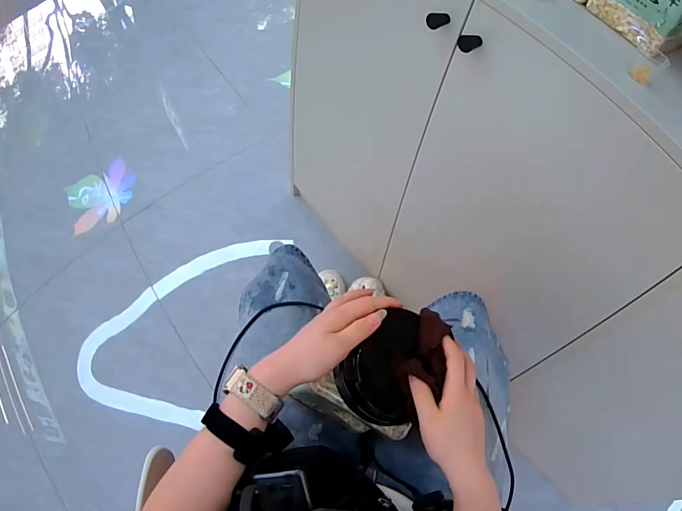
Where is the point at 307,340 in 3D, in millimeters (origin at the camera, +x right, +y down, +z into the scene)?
(-31, 75, 382)

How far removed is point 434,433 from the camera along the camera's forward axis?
1.173 feet

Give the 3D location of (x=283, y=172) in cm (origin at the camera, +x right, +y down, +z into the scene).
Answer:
(-19.1, -26.0, 134.6)

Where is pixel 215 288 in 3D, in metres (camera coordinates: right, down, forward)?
(-0.347, 0.081, 1.139)

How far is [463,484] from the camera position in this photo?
33.6cm

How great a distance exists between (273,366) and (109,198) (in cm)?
109.9

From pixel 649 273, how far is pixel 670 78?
0.263 metres

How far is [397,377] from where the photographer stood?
15.52 inches

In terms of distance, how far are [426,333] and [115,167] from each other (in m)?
1.270

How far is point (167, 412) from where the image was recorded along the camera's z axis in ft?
3.463

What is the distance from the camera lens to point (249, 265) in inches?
45.08

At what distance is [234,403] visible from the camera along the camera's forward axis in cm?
35.5

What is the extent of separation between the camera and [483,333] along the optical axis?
23.83 inches

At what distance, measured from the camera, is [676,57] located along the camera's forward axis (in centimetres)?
44.8

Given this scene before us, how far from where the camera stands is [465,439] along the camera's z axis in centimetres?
35.6
